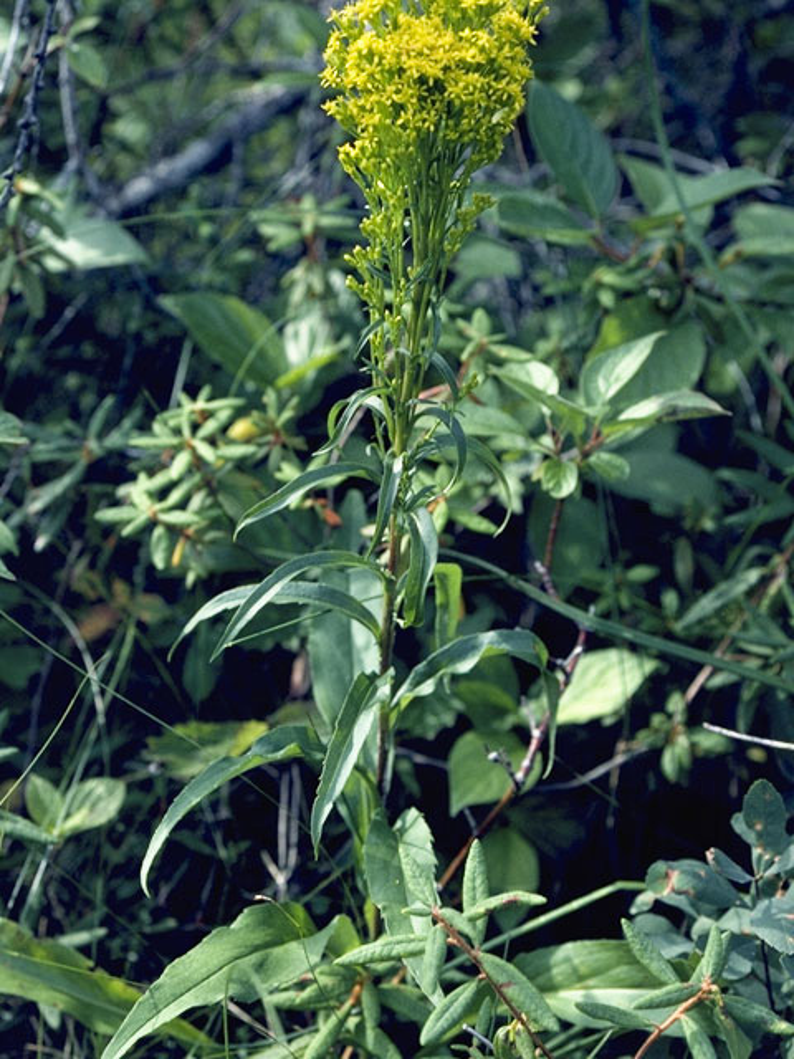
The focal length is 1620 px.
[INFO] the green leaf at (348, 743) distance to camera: 58.8 cm.
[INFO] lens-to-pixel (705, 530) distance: 82.1 cm.
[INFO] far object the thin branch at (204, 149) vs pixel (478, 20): The thin branch at (204, 149).
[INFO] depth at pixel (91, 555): 84.1 cm.
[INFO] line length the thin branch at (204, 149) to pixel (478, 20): 53.1 cm.
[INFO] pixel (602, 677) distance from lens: 75.6 cm.
